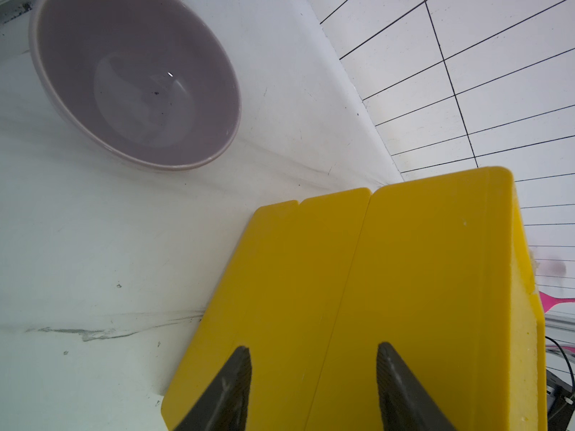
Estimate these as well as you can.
Seen from the camera, the empty lilac bowl seen at (129,74) lies further off than the point at (505,350) by about 5 inches.
From the viewpoint of this photo, the point at (280,63) is 12 inches away.
The camera depth at the point at (244,331) is 7 inches.
Comparing the point at (497,197) and the point at (53,59), the smaller distance from the camera belongs to the point at (497,197).
The depth of the point at (337,22) is 14 inches.
From where the picture was taken, the point at (542,156) is about 14 inches away.
The 3D distance between the empty lilac bowl seen at (129,74) and the point at (542,156) comes to 23 inches.
